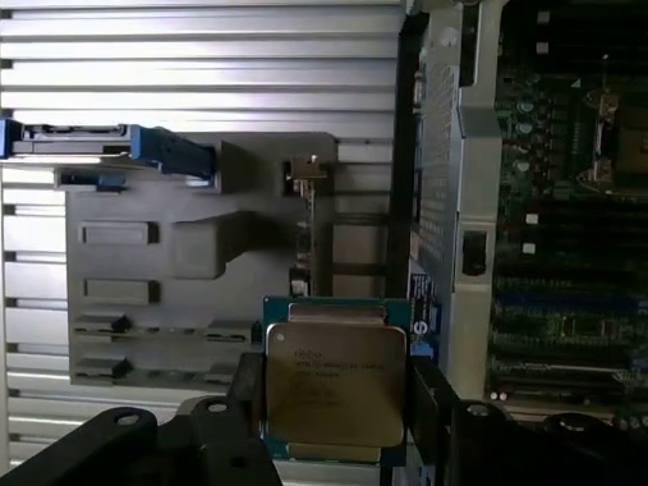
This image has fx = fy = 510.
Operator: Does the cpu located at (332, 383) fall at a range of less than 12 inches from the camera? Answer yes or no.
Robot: Yes.
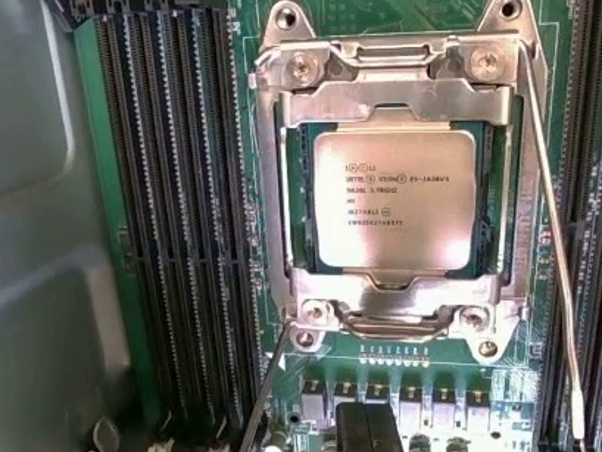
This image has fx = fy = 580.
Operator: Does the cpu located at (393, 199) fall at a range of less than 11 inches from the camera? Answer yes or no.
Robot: Yes.
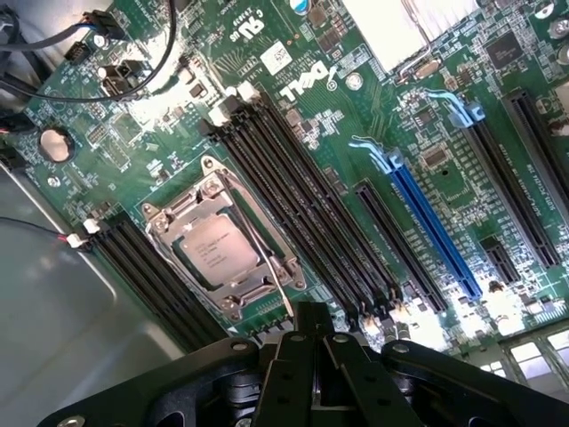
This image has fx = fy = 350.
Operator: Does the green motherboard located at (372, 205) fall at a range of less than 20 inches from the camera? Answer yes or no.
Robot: Yes.
